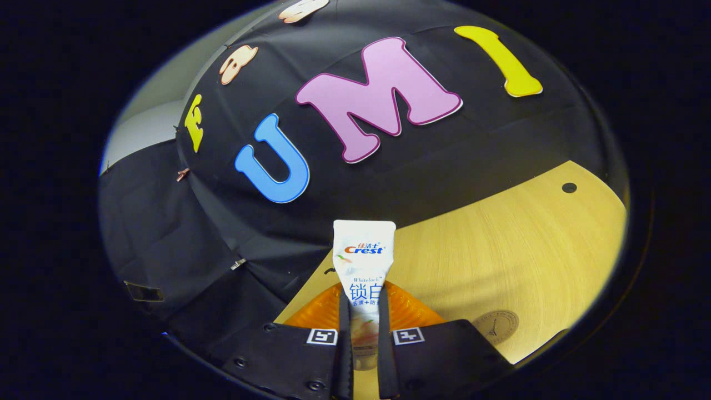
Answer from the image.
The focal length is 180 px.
From the camera, how far is pixel (312,89)? [mm] A rough figure will do. Return JSON.
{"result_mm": 391}
From the camera, how far is pixel (273,155)? [mm] A rough figure will do. Return JSON.
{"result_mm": 546}
From the camera, how far is pixel (351,194)? [mm] A rough figure will do. Return JSON.
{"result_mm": 585}
From the camera, how far is pixel (358,199)? [mm] A rough figure will do. Return JSON.
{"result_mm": 595}
From the camera, how far is pixel (213,160)? [mm] A rough figure will do. Return JSON.
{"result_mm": 617}
From the camera, how far is pixel (433,271)? [mm] A rough figure will do. Return JSON.
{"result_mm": 368}
How far is pixel (409,83) from me, looking through this camera? [mm] A rough figure will do. Return JSON.
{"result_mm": 324}
How far is pixel (433,271) to pixel (409,83)? [mm] A rough figure will do. Return JSON.
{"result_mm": 519}
